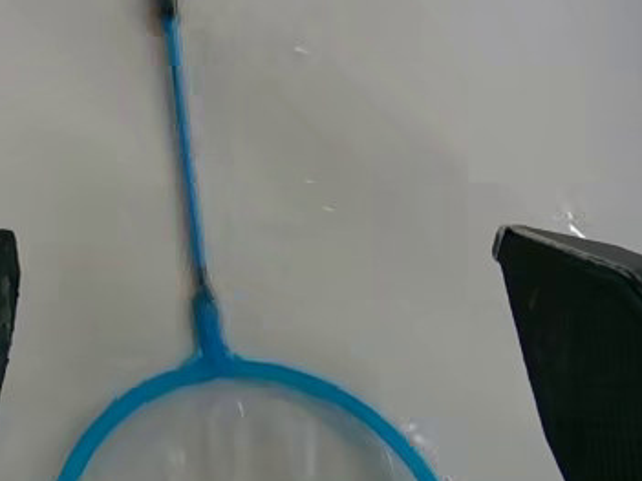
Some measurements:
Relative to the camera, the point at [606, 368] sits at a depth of 8 cm.
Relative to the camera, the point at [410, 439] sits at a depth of 13 cm.
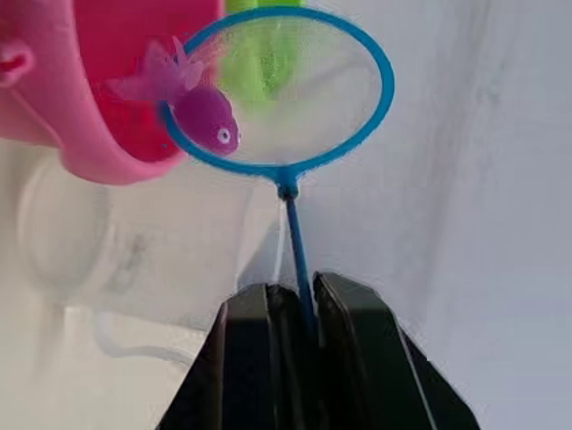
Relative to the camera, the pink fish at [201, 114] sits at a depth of 17 cm.
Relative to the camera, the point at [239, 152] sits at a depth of 16 cm.
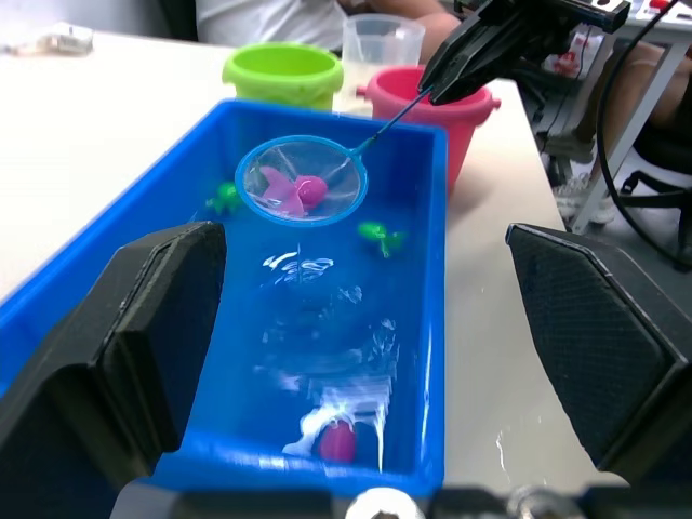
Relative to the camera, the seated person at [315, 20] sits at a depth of 87 cm.
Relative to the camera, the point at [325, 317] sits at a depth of 25 cm.
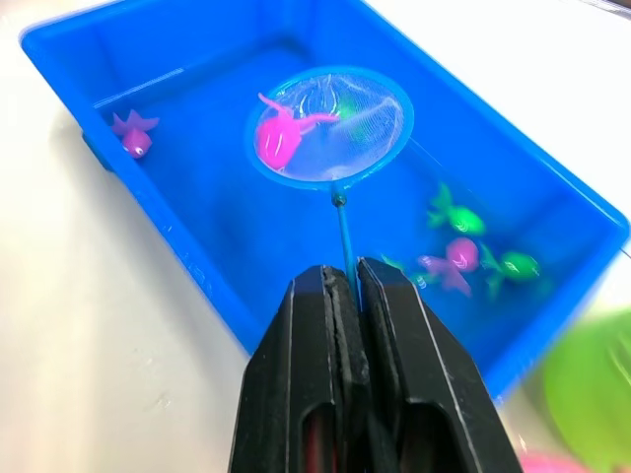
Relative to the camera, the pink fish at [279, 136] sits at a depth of 18 cm.
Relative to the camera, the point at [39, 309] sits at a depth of 22 cm.
